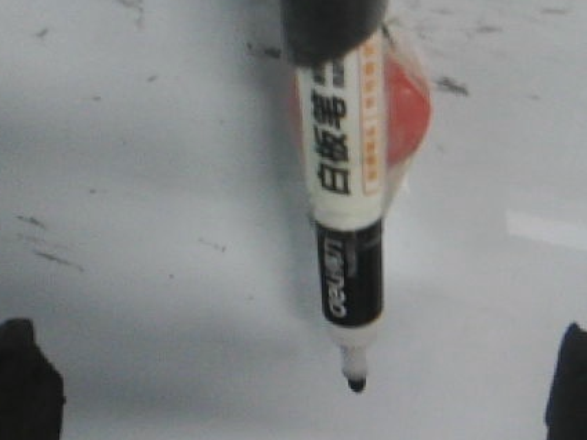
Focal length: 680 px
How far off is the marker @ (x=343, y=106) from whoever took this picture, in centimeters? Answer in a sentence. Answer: From where the picture was taken, the marker @ (x=343, y=106) is about 11.8 cm away.
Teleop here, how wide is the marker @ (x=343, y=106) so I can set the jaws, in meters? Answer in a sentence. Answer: Measured across, the marker @ (x=343, y=106) comes to 0.014 m.
